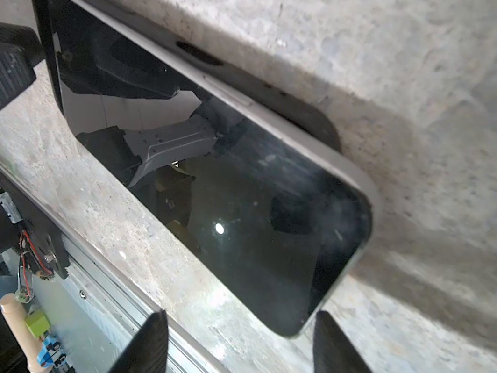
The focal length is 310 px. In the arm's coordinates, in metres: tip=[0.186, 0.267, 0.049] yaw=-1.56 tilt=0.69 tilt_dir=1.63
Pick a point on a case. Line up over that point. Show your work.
Case: at (305, 119)
Spot straight below the gripper: (268, 283)
Offset right in the image ~ 0.004 m
Offset up in the image ~ 0.056 m
Image right, in the arm's axes = (cos(yaw), sin(yaw)) = (cos(-1.56), sin(-1.56)) = (0.011, -1.000)
Image up, in the arm's axes = (-sin(yaw), cos(yaw)) = (1.000, 0.011)
Move = offset right * image right + offset up * image up = 0.004 * (0.011, -1.000) + 0.056 * (1.000, 0.011) = (0.056, -0.003) m
Target = tip + move = (0.186, 0.267) + (0.056, -0.003) = (0.242, 0.264) m
Length of the move = sqrt(0.056**2 + (-0.003)**2) = 0.056 m
Lined up to begin with (within 0.02 m)? 0.056 >= 0.02, so no
